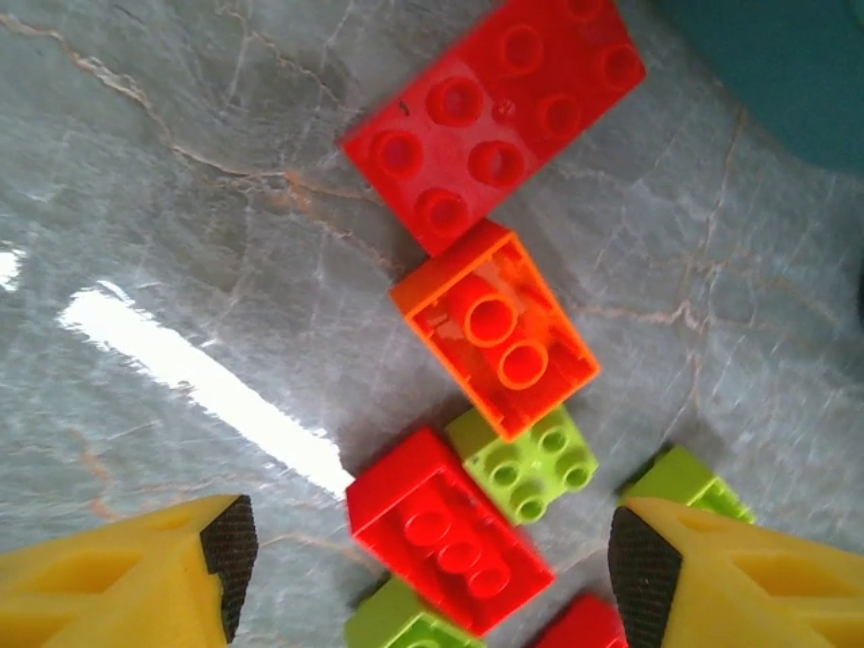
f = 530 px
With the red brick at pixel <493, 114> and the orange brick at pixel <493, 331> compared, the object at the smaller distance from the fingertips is the orange brick.
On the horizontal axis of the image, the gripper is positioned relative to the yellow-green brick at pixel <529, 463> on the left.
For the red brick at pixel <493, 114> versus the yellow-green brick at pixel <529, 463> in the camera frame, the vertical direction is up.
